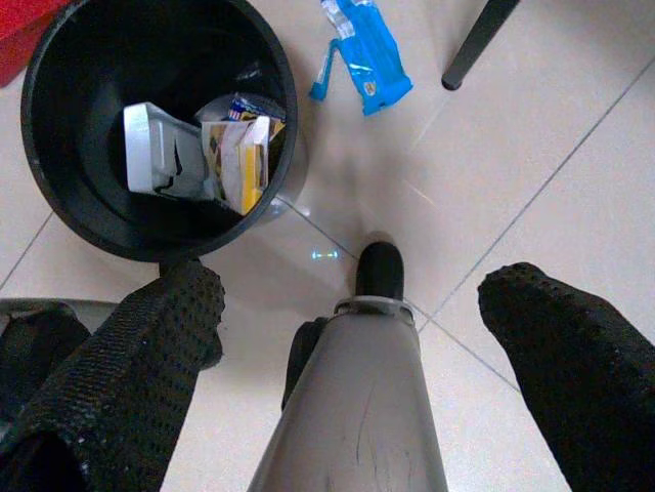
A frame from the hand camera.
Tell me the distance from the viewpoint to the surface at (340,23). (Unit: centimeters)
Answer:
55.4 centimeters.
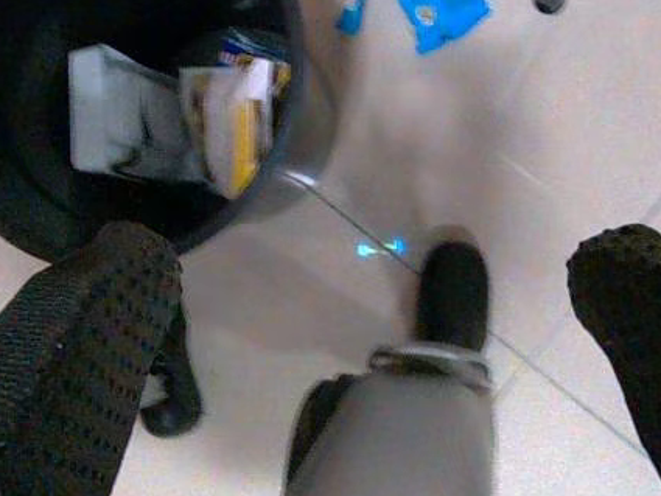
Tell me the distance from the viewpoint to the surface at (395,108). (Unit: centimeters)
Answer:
59.5 centimeters.
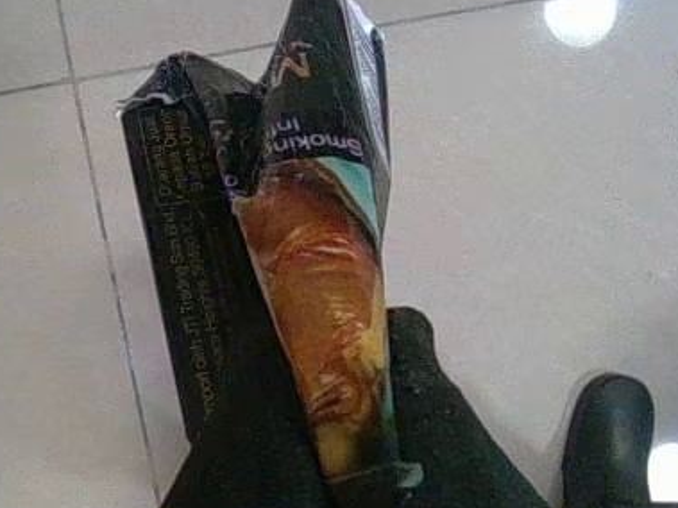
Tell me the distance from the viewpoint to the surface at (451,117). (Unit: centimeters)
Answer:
63.7 centimeters.
